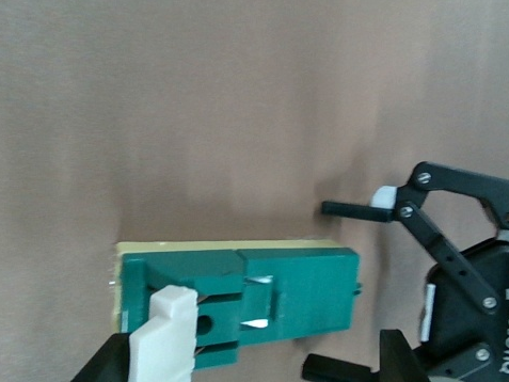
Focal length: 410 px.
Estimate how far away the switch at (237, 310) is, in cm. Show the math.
Physical span ≈ 5.3 cm
Endpoints: (236, 241), (238, 349)
Span in the image = √((238 − 236)² + (349 − 241)²) = 108 px
Depth = focal length × physical span ÷ span in the image = 410 × 5.3 ÷ 108 = 20.1 cm
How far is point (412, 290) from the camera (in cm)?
28.5
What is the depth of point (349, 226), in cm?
25.1
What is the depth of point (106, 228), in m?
0.19
